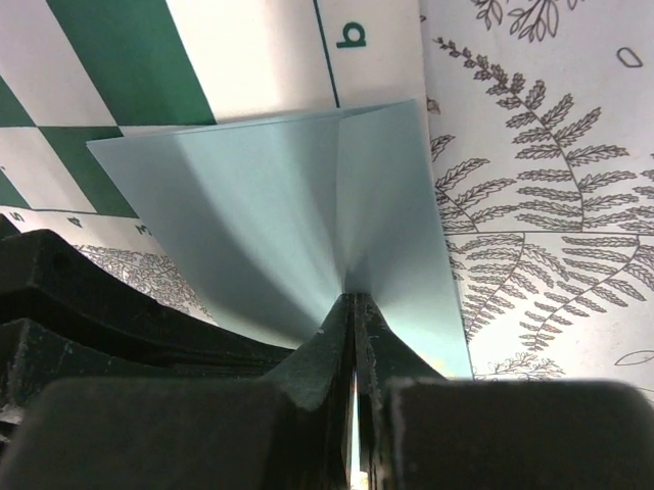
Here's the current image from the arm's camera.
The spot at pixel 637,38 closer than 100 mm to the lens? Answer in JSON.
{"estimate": true}
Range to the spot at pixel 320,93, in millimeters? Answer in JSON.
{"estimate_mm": 104}
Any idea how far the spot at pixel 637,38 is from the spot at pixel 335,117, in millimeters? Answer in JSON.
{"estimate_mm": 61}
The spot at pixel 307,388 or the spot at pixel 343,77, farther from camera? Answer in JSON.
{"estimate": "spot at pixel 343,77"}
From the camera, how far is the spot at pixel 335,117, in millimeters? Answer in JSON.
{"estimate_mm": 105}
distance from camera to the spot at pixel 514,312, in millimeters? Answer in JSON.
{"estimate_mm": 128}
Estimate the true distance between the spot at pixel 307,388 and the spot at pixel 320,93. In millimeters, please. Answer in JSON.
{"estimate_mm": 66}
